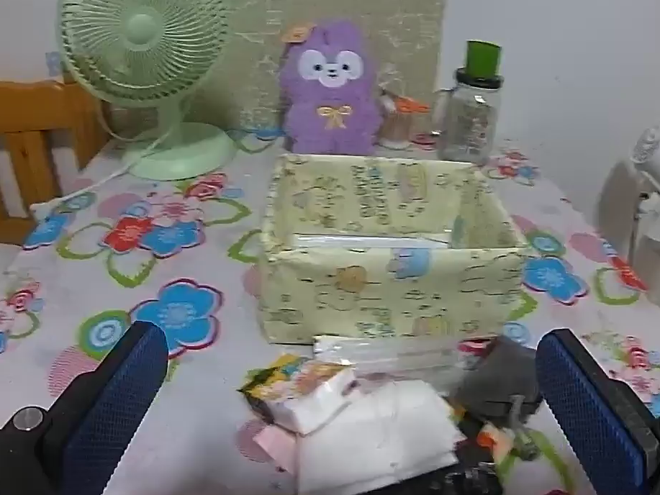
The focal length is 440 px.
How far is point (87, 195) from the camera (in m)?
0.510
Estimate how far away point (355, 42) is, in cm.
64.4
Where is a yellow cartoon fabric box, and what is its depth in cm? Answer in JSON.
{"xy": [373, 216], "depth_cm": 44.7}
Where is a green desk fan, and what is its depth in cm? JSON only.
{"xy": [146, 6], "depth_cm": 41.3}
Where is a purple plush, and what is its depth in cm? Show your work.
Location: (330, 70)
Edge pixels: (284, 93), (374, 85)
Span in the image = √((374 − 284)² + (93 − 85)²) = 90 px
Actual span ≈ 13.2 cm
Depth = focal length × actual span / span in the image = 440 × 13.2 / 90 = 64.5 cm
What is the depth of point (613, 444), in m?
0.066
